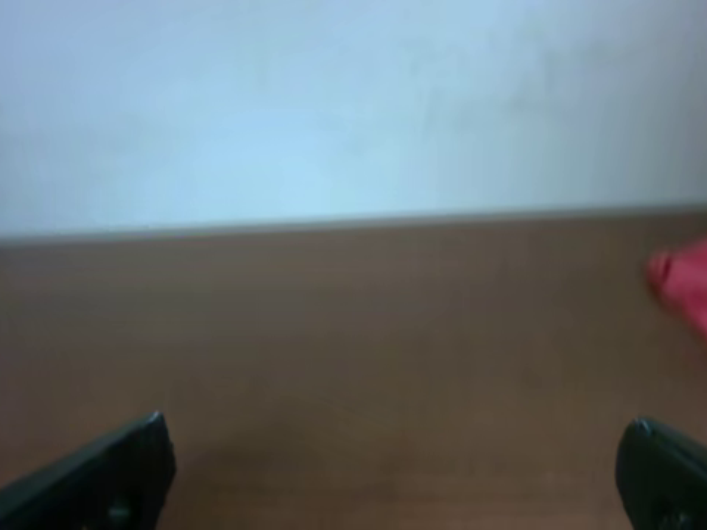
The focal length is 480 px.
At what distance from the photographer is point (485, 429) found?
342 millimetres

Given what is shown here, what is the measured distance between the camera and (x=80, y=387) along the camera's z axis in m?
0.45

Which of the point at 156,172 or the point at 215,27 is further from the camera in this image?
the point at 156,172

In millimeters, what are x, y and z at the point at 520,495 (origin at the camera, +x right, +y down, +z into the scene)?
(105, 144, 290)

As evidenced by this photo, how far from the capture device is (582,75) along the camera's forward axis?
531 mm

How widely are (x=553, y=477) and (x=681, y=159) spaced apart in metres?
0.46

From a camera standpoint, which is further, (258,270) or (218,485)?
(258,270)

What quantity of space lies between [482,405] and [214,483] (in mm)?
200

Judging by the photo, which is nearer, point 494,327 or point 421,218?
point 494,327

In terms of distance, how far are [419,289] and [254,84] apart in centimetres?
31.4

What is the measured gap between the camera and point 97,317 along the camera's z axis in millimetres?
570

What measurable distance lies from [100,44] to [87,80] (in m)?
0.05

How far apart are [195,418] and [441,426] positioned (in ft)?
0.64

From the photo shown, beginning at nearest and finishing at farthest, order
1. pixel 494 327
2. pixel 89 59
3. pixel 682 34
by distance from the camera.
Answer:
pixel 494 327 < pixel 682 34 < pixel 89 59

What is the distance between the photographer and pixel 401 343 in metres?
0.45

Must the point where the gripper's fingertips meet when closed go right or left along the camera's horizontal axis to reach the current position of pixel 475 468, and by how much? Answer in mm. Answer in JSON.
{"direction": "right", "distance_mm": 73}

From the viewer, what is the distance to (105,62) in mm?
590

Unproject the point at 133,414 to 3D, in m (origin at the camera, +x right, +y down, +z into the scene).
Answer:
(-0.180, 0.123, 0.408)

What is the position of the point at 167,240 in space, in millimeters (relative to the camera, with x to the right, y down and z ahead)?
(-281, -37, 752)

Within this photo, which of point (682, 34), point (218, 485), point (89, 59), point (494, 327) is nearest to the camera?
point (218, 485)

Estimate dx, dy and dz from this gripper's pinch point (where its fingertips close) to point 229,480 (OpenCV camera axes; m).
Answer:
(-0.092, 0.112, 0.238)

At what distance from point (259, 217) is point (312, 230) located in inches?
3.92

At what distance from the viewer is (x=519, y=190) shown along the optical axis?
59.4 cm

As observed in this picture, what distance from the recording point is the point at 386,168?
0.60 metres

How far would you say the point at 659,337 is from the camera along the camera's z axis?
408 mm

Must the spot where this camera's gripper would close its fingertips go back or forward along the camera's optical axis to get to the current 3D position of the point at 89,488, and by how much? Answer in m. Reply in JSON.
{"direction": "back", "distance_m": 0.021}

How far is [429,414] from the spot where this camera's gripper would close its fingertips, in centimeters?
28.5
